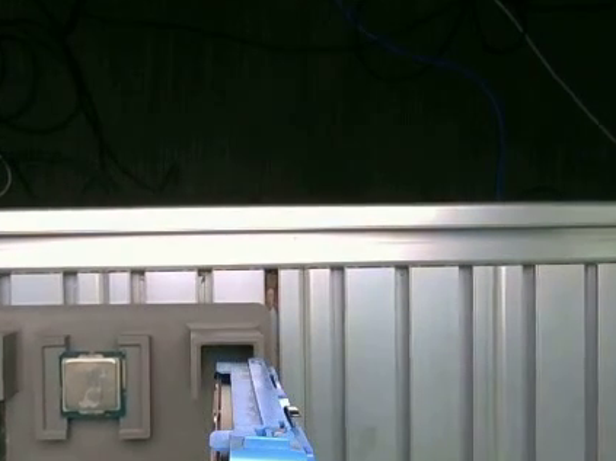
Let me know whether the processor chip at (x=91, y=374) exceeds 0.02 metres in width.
yes

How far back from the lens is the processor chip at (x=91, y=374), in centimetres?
32.2

